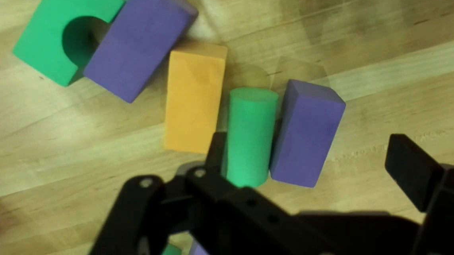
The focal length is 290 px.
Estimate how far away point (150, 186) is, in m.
0.102
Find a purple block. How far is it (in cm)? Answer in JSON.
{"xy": [307, 133], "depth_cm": 21.0}
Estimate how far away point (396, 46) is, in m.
0.233
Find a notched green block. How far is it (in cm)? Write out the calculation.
Pixel: (59, 12)
Opposite edges: (40, 2), (91, 32)
Size in the image = sqrt((91 - 40)**2 + (32 - 2)**2) = 59 px
Real size ~ 3.9 cm
Distance from the camera = focal length * real size / size in the image = 290 * 3.9 / 59 = 19.2 cm
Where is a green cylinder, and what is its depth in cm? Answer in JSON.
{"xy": [251, 139], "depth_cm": 21.3}
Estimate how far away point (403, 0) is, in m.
0.221
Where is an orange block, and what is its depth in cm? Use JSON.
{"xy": [194, 101], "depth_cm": 20.3}
